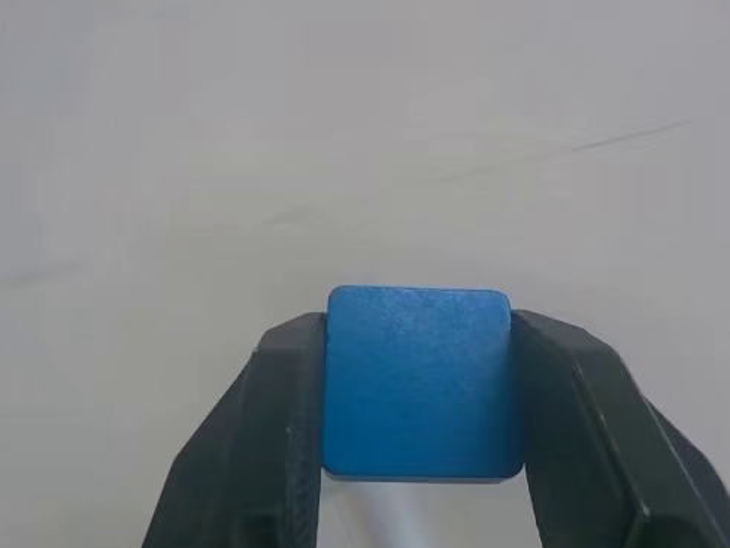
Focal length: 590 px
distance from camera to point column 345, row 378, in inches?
3.7

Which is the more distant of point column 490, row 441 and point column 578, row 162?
point column 578, row 162

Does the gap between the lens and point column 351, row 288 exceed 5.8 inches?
no

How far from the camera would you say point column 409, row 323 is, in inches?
3.8

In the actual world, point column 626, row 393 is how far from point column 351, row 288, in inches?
1.8

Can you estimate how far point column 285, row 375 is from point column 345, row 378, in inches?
0.8

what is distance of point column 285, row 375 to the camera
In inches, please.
2.9

